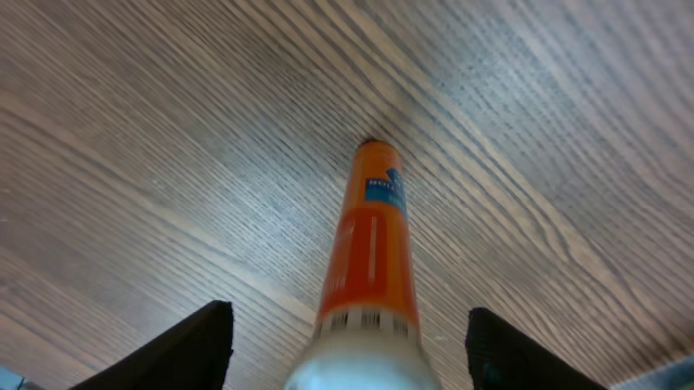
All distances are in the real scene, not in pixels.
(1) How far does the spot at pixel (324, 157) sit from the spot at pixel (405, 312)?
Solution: 4.9 inches
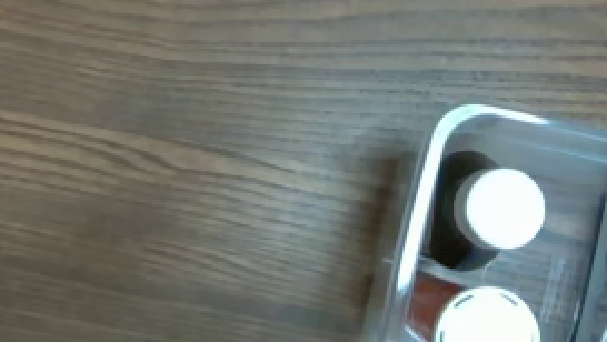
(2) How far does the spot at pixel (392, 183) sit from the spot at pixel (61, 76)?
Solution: 7.0 inches
